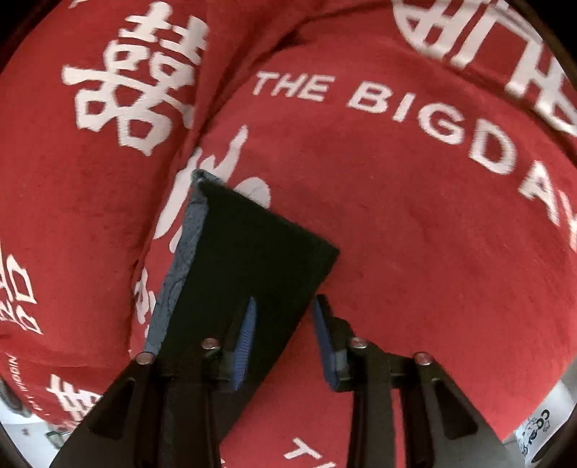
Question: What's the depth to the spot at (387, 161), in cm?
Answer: Roughly 13.0 cm from the viewpoint.

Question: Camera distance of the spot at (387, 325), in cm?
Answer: About 12.1 cm.

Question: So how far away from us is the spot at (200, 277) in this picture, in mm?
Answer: Approximately 197 mm.

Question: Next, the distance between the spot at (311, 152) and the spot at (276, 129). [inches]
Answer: Around 1.9 in.

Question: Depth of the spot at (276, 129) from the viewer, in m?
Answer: 0.183 m from the camera.

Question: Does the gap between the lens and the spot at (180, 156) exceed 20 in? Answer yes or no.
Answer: No

